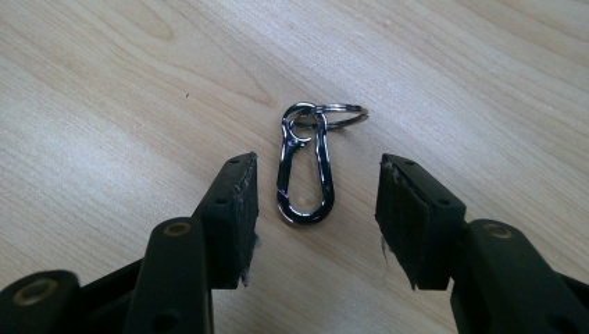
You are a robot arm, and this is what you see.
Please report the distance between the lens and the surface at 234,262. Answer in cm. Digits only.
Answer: 7.6
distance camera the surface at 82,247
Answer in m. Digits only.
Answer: 0.118
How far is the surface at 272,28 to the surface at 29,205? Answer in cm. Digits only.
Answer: 12.0
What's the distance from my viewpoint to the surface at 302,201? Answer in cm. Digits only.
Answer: 12.6
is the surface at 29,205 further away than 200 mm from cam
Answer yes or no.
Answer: No
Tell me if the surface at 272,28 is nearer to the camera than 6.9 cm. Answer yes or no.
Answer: No
